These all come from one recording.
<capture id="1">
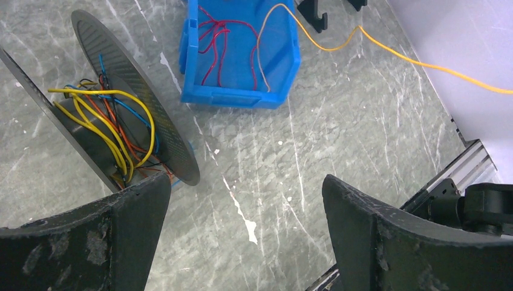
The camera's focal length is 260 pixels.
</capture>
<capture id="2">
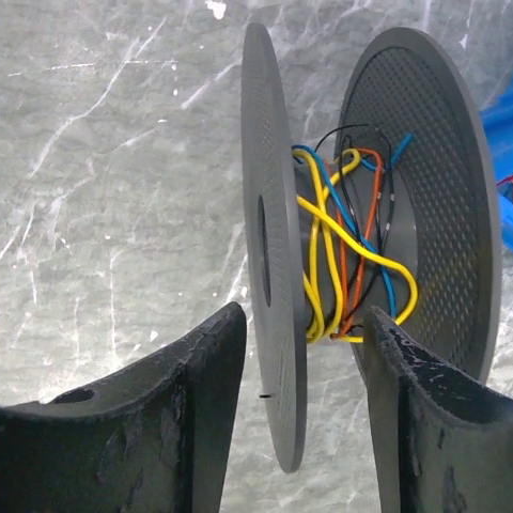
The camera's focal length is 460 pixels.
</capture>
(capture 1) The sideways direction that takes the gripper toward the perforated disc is left.
